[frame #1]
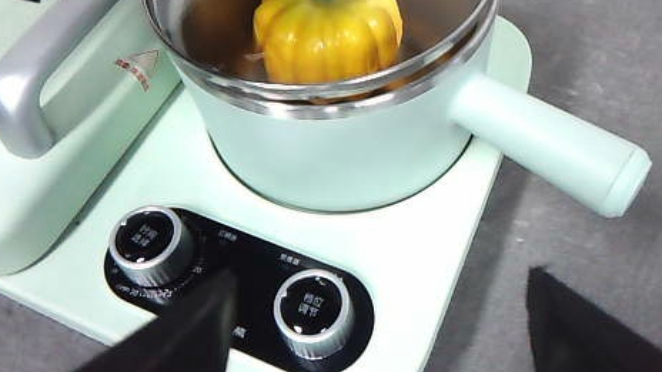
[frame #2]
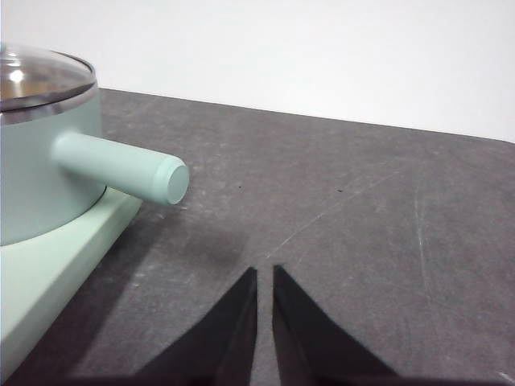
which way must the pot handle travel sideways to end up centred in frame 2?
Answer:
right
